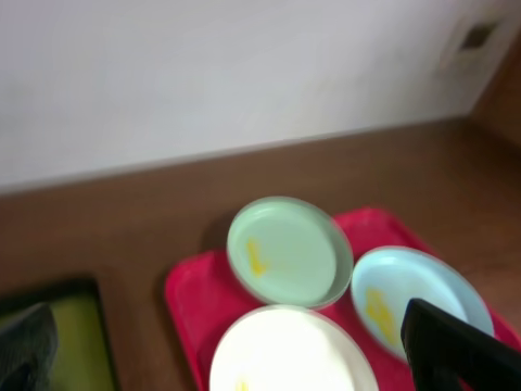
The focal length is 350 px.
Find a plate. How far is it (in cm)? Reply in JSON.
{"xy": [286, 351], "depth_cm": 43.1}
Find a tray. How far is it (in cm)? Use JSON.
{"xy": [207, 299], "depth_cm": 47.3}
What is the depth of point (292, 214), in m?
0.58
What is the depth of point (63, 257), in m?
0.50
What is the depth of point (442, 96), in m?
0.91
